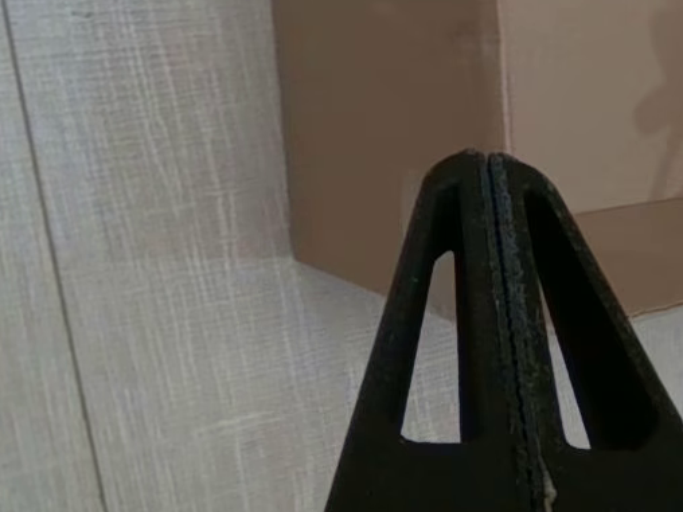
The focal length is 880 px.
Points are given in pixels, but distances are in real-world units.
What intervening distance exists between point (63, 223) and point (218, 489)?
0.095 m

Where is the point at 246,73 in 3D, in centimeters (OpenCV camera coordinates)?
(-2.8, -5.4, 26.1)

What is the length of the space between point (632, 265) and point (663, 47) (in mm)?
107

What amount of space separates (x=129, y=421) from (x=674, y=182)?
0.202m

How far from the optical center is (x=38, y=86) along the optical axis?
0.793ft

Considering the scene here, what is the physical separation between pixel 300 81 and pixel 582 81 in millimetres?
103

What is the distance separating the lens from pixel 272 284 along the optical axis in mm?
274

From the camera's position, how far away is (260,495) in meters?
0.282

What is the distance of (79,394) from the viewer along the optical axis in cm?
25.8

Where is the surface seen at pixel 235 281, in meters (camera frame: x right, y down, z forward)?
(-0.032, 0.008, 0.269)

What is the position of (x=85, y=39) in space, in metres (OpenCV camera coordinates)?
(-0.070, -0.060, 0.244)

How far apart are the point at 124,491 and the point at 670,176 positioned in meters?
0.211

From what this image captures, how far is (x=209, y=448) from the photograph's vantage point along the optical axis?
0.899ft

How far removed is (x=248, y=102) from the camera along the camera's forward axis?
10.34 inches

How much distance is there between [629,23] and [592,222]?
0.071 m

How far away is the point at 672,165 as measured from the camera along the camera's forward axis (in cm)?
30.7

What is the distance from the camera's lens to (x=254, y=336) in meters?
0.274

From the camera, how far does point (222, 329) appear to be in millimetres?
270
